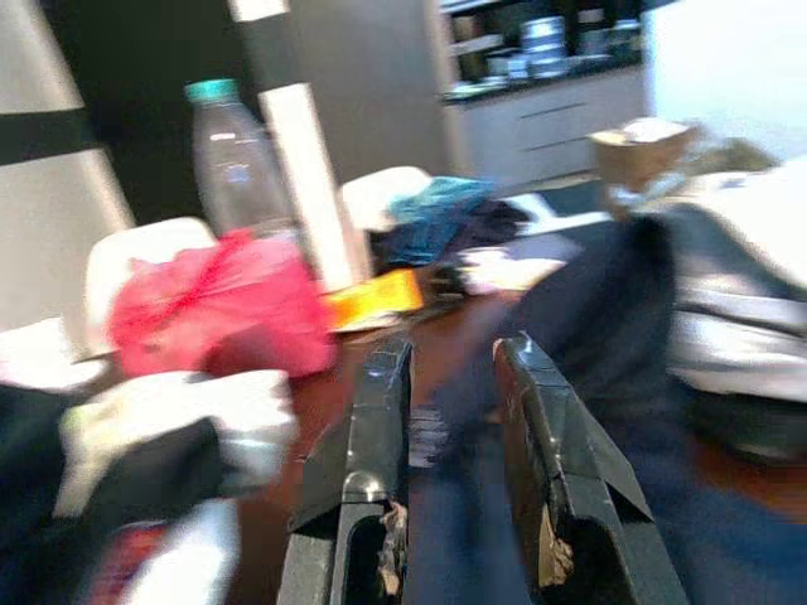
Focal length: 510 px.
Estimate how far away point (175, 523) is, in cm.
17.6
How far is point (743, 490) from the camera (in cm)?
23.4
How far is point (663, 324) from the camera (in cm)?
23.9
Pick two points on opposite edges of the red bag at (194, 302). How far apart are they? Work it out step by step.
True size ≈ 18.6 cm
Edge pixels: (114, 302), (322, 304)
Apparent size = √((322 − 114)² + (304 − 302)²) = 208 px
